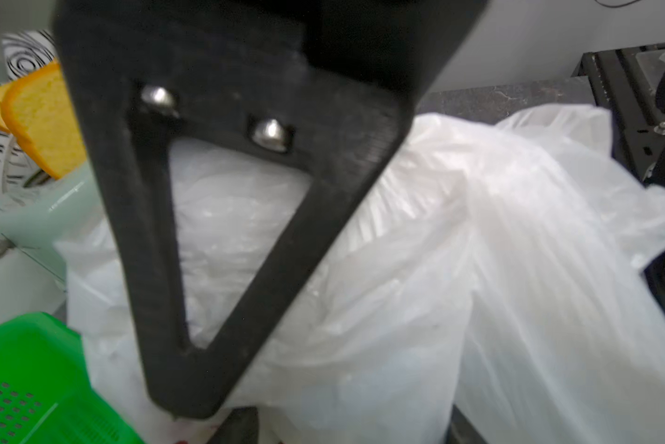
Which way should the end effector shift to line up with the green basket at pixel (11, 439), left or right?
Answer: Left.
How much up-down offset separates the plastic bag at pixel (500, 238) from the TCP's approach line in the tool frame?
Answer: Up by 53 millimetres.
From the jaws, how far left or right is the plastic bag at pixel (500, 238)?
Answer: Right by 38 millimetres.
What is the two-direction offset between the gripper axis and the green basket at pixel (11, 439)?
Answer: Left by 332 millimetres; down by 223 millimetres.
